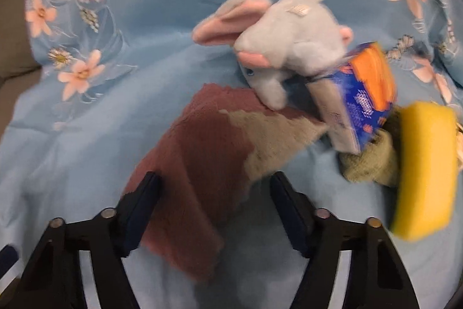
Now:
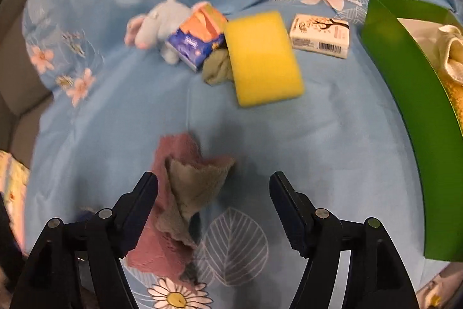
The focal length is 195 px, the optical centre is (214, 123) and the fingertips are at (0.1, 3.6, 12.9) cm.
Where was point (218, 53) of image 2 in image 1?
[385, 138]
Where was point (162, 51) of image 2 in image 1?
[256, 76]
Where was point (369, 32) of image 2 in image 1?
out of view
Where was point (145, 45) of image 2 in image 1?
[261, 60]
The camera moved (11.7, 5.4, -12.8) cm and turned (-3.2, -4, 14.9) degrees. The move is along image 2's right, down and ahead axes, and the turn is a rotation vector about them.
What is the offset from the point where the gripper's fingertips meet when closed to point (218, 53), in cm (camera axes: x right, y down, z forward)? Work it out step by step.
In image 1: (385, 138)
Lens distortion: too large to triangulate
Estimated depth ≈ 21.5 cm
Right of the camera ≈ 0.4 cm
Down from the camera ≈ -8.0 cm
Offset = (right, down, depth) - fingertips = (0.4, -8.0, 21.5) - (0.1, 3.6, 12.9) = (0.3, -11.6, 8.6) cm
Between the fingers? no
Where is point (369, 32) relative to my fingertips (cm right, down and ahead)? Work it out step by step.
In image 1: out of view, so can't triangulate
Estimated depth ≈ 15.8 cm
Right of the camera ≈ 18.3 cm
Down from the camera ≈ -10.8 cm
Offset = (right, down, depth) - fingertips = (18.3, -10.8, 15.8) - (0.1, 3.6, 12.9) = (18.2, -14.4, 2.9) cm
Between the fingers? no
